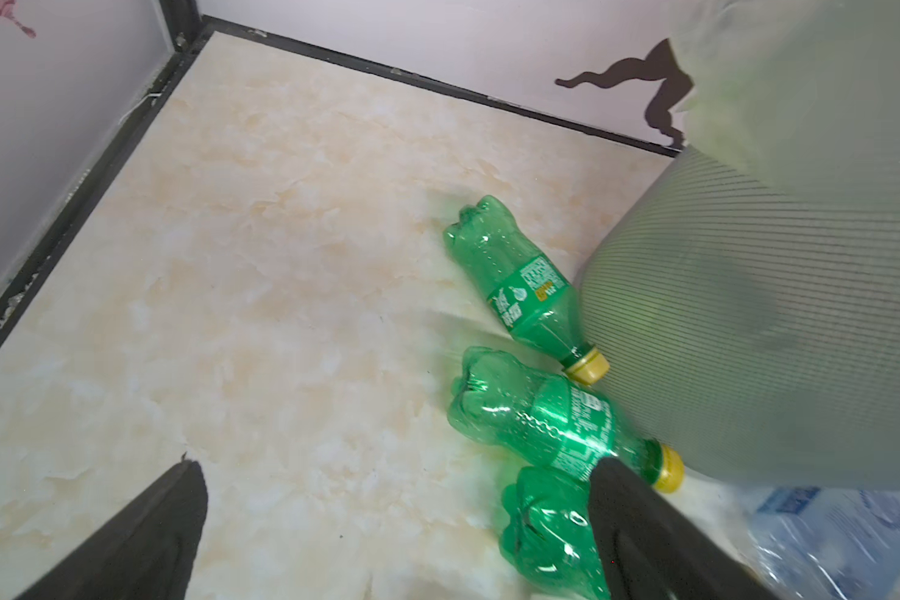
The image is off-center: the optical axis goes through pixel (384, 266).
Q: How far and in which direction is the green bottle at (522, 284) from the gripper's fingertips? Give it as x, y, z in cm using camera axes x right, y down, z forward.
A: (10.0, -2.8, 22.1)
